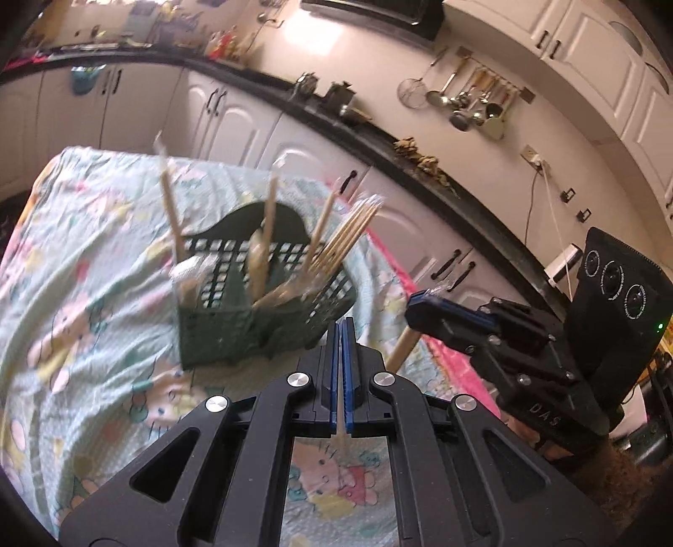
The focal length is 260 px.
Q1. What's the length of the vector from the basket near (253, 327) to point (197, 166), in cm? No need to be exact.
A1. Best guess: 46 centimeters.

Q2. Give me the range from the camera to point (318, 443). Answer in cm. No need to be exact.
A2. It's 24 centimeters away.

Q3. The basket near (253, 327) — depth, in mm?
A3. Its depth is about 223 millimeters.

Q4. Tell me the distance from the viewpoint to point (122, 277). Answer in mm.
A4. Around 234 millimeters.

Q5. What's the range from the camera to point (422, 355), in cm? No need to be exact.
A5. Its depth is about 43 centimeters.

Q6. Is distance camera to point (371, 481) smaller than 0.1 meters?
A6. nope

